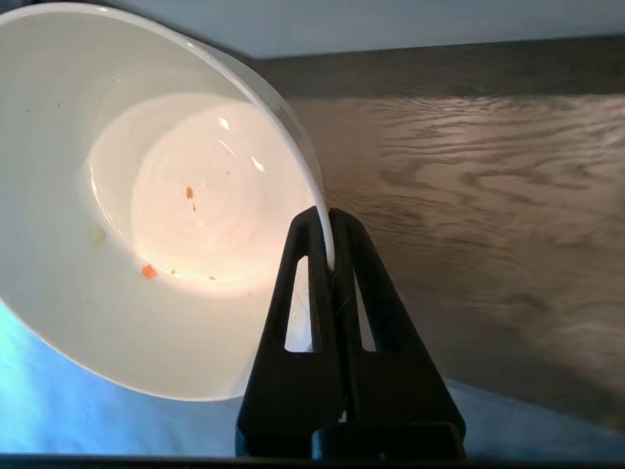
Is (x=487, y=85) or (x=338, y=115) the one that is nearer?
(x=487, y=85)

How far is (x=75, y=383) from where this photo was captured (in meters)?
1.132

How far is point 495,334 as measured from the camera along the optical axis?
0.622 meters

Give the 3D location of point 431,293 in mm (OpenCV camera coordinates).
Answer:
(184, 92, 661)

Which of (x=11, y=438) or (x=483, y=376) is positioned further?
(x=11, y=438)

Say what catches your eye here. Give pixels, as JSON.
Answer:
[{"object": "dish", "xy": [70, 195]}]

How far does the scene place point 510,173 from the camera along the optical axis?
0.596 m

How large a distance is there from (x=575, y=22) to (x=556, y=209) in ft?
0.783

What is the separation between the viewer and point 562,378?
587 millimetres

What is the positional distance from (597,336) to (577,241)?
0.128 metres

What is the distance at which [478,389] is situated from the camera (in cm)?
63.7

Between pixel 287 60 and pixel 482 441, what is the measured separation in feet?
2.274

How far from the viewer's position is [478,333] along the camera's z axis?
63.2 centimetres

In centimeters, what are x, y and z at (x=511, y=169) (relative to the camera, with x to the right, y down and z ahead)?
(27.6, -9.1, 59.5)

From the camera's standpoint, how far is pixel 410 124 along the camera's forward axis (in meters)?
0.653

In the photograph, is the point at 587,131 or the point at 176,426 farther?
the point at 176,426

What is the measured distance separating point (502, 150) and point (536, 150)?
4.2cm

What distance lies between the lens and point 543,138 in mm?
574
